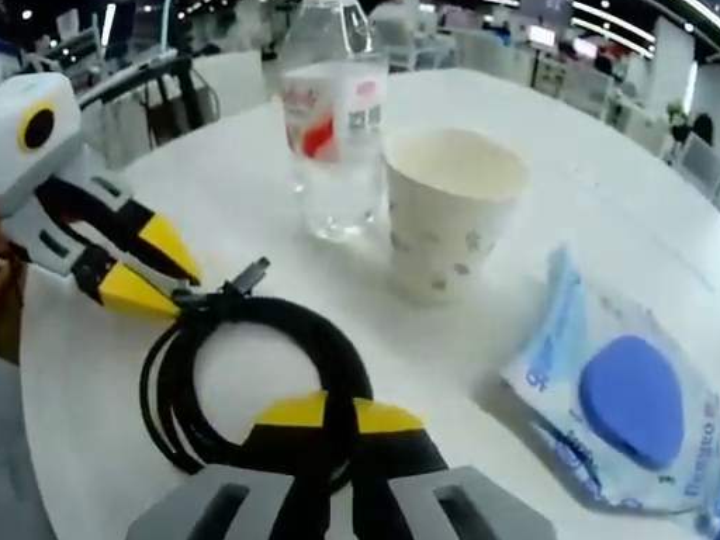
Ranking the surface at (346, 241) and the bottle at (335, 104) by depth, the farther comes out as the surface at (346, 241).
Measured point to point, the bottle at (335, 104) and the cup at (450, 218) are 79 mm apart.
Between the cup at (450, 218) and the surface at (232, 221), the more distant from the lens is the surface at (232, 221).
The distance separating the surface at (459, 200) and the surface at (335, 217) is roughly 98 mm.
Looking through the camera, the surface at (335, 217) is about 191 mm away.
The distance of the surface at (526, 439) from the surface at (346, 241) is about 167 mm.
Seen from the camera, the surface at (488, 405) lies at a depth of 127 mm.
